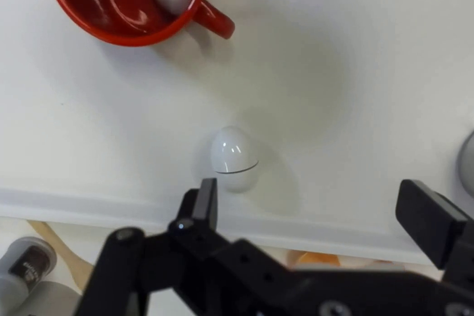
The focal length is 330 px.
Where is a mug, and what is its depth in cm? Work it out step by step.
Position in the image: (129, 40)
Endpoints: (70, 18), (229, 18)
Apparent size = 229 − 70 = 159 px
Actual size ≈ 9.4 cm
Depth = focal length × actual size / apparent size = 330 × 9.4 / 159 = 19.5 cm
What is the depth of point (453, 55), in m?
0.28
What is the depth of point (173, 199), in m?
0.31
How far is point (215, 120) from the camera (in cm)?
28.8
